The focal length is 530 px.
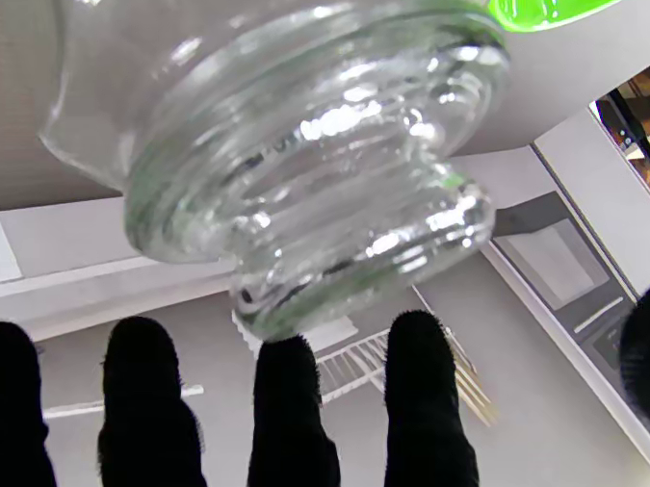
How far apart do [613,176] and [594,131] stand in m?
0.091

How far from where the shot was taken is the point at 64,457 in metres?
0.285

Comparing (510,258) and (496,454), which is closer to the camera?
(496,454)

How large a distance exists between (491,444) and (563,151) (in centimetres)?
63.7

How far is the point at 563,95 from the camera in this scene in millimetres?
721

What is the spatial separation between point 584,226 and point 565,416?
1.702 feet

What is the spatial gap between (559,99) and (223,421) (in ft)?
2.027

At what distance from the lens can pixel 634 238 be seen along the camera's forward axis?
1.035 meters

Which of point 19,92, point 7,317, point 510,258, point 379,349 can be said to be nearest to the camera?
point 19,92

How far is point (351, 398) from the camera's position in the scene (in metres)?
0.414

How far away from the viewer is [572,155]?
96.9 cm

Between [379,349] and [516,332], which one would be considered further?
[516,332]

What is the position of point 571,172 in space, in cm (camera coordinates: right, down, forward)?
(42.2, -12.0, 98.0)

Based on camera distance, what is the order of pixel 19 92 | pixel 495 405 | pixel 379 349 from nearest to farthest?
pixel 19 92 → pixel 379 349 → pixel 495 405

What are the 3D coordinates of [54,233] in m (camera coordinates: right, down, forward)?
(-0.197, -0.008, 0.363)

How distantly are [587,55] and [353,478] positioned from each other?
0.505 meters

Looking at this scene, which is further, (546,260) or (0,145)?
(546,260)

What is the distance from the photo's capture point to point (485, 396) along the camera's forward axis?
1.735 ft

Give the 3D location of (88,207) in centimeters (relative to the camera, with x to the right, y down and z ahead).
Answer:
(-18.4, -2.8, 39.2)

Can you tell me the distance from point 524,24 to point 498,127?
0.418 m

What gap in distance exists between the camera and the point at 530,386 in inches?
23.44

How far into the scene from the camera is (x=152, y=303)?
37.3 centimetres

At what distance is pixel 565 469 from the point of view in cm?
53.6
